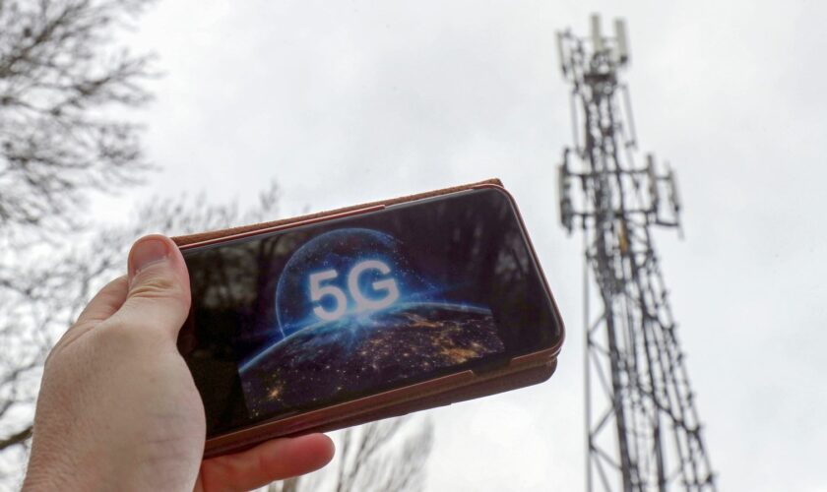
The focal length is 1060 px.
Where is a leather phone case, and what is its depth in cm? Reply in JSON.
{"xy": [391, 398], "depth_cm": 41.4}
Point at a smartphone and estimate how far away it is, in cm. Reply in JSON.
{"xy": [364, 314], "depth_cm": 42.3}
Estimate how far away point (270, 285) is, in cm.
42.8
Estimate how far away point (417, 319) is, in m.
0.42
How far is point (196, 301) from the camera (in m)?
0.42
